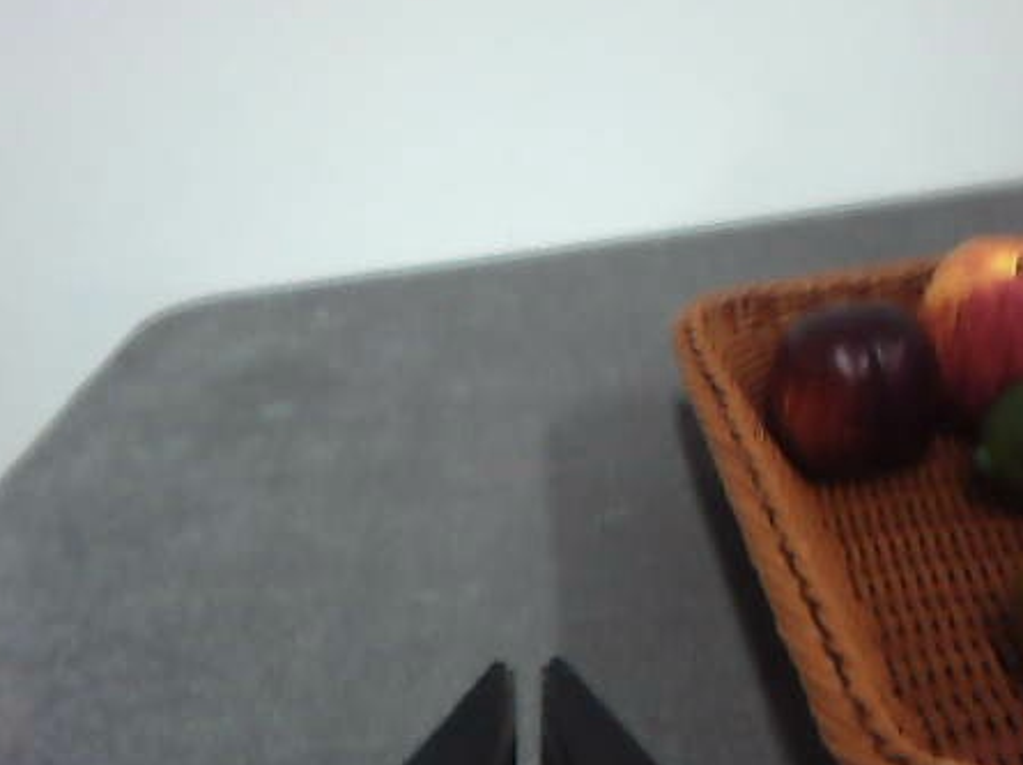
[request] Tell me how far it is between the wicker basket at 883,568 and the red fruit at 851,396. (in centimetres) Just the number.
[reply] 6.1
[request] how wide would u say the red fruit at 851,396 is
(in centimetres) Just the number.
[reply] 6.0
